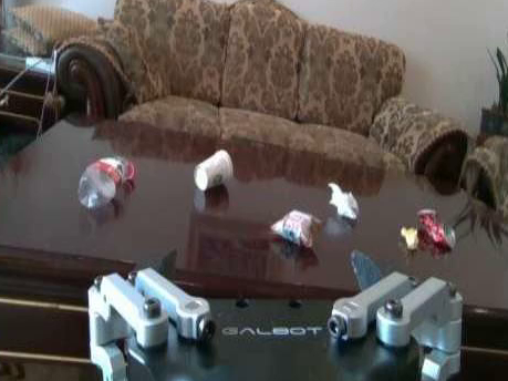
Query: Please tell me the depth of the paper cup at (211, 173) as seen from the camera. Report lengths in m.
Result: It's 1.014 meters away.
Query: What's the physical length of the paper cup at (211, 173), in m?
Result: 0.113 meters, roughly.
